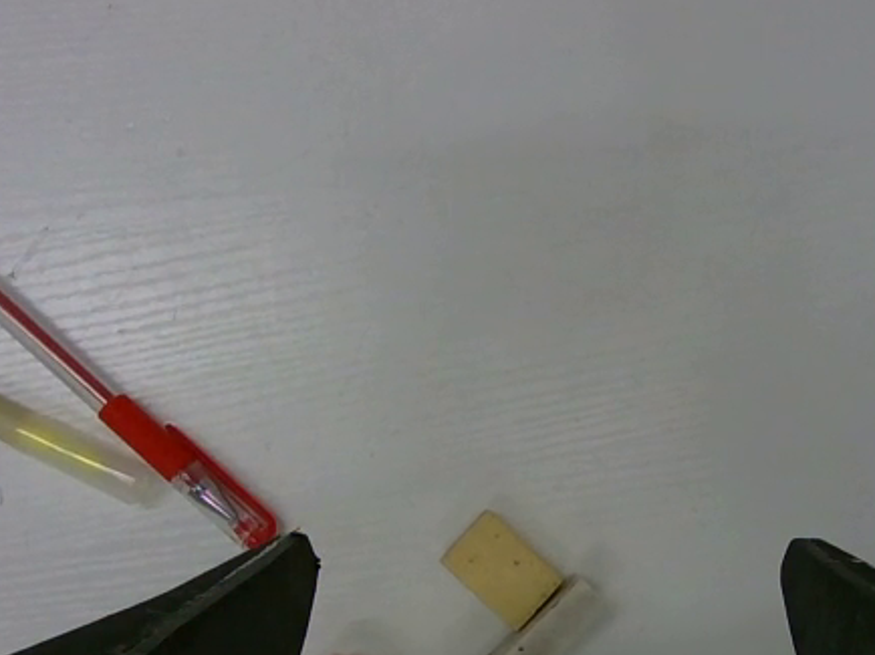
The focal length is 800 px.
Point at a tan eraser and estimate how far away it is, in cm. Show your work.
Location: (490, 559)
Endpoints: (464, 534), (538, 605)
Span in the image = sqrt((538 - 464)^2 + (605 - 534)^2) = 103 px
Physical span: about 3.1 cm
Distance from the camera = focal length * physical span / span in the image = 800 * 3.1 / 103 = 24.1 cm
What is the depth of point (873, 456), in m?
0.268
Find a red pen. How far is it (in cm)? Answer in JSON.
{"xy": [162, 446], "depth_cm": 23.4}
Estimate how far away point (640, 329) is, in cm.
26.1
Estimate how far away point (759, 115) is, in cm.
27.0
